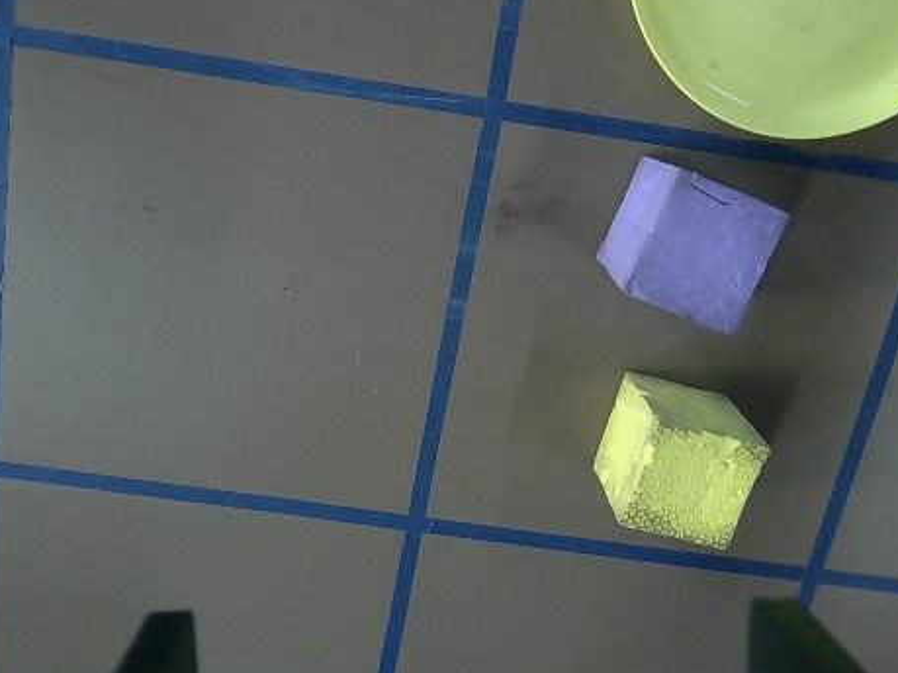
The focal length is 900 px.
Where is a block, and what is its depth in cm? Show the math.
Position in the image: (677, 464)
Endpoints: (602, 441), (753, 482)
Size in the image = sqrt((753 - 602)^2 + (482 - 441)^2) = 156 px
True size ≈ 8.2 cm
Depth = focal length * true size / size in the image = 900 * 8.2 / 156 = 47.3 cm
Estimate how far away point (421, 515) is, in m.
0.525
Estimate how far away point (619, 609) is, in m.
0.546
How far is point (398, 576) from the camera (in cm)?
53.7
